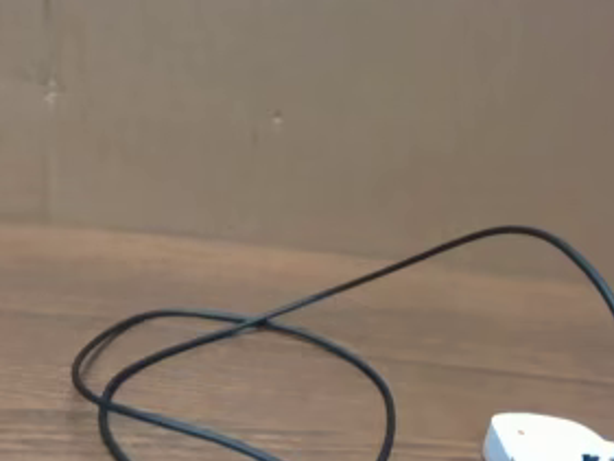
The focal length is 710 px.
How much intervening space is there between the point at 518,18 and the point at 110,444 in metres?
0.439

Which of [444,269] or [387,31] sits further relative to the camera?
[444,269]

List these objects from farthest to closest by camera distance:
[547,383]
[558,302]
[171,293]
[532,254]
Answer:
[532,254] → [558,302] → [171,293] → [547,383]

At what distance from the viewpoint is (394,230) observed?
634 millimetres

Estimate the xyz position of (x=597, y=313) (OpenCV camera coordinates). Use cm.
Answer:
(22.8, 6.7, 58.9)

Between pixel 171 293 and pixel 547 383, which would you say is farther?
pixel 171 293

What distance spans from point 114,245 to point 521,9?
372 millimetres

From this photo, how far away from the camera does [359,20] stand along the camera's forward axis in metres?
0.571

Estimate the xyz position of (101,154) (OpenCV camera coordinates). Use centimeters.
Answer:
(-17.7, -6.6, 59.8)

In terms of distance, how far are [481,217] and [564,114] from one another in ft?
0.343

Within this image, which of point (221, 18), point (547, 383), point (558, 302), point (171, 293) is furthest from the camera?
point (558, 302)

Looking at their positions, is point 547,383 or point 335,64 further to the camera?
point 335,64

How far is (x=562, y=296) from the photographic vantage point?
611 millimetres

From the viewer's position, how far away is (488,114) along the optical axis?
23.70 inches

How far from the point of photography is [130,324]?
1.553 feet

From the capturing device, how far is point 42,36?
562mm

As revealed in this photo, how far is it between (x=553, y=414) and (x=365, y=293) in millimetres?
169

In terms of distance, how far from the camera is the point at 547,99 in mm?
600

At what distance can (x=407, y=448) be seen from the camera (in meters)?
0.396

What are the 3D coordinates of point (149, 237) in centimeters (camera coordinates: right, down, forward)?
(-13.9, 0.6, 61.5)

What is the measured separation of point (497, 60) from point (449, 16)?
52mm

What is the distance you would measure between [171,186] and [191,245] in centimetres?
5.4

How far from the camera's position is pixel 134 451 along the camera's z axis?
0.359m
